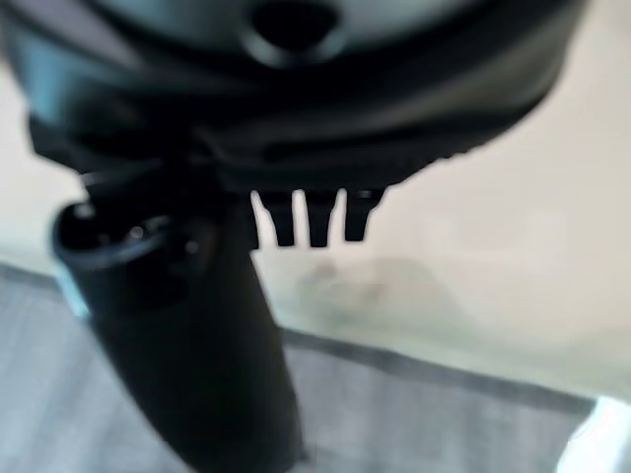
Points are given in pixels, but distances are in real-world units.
The point at (563,398) and the point at (212,313) are 22.6 centimeters apart.
Measured point to point, the point at (615,29) and the point at (174,339) are 25.7 centimeters apart.
The point at (594,46) has a depth from the camera of 15.7 centimeters.
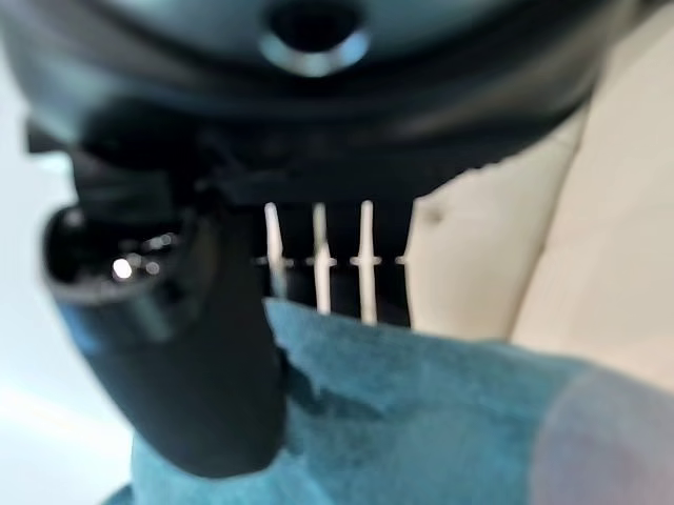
The point at (56,300) and the point at (351,430) are 7.7 centimeters apart.
Measured point to point, the point at (268,162) and the point at (253,460) are 7.8 centimeters apart.
The point at (248,270) has a depth from the camera of 7.6 centimeters.
